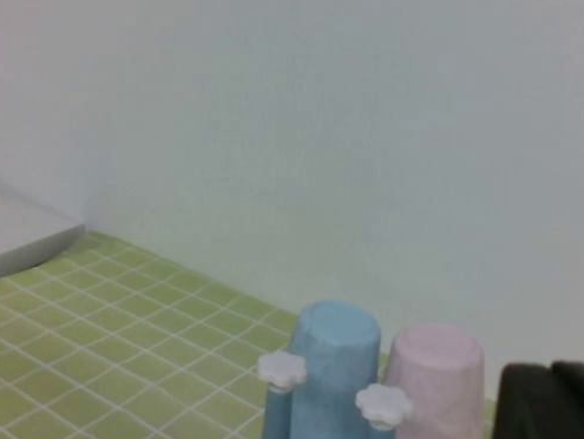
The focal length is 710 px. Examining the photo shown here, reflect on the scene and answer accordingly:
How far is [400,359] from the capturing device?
44.8 centimetres

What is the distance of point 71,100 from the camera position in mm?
893

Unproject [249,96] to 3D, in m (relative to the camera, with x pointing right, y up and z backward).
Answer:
(-0.045, 0.130, -0.745)

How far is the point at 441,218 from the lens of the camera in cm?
67.2

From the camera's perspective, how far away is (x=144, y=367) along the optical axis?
2.233 feet

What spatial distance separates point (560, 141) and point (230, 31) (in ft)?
1.114

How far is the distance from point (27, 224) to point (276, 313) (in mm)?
377

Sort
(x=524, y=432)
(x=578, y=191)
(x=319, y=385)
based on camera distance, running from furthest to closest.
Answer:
(x=578, y=191), (x=319, y=385), (x=524, y=432)

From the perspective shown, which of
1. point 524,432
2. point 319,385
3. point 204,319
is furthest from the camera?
point 204,319

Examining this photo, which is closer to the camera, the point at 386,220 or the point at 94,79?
the point at 386,220

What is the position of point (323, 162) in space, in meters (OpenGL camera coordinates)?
(0.032, 0.058, -0.723)

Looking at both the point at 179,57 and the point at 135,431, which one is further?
the point at 179,57

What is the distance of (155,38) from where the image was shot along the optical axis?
0.789 meters

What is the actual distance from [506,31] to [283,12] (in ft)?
0.704

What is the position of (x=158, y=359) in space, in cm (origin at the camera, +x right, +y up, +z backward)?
(-13.0, -13.7, -69.5)

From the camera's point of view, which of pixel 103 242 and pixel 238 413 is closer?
pixel 238 413

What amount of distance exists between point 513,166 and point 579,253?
0.294 ft

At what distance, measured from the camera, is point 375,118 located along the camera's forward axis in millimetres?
675

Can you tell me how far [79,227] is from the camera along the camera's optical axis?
953 mm

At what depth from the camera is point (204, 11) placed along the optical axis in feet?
2.432

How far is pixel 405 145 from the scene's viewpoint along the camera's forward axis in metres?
0.667

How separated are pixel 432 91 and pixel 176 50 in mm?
297

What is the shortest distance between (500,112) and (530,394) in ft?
1.767
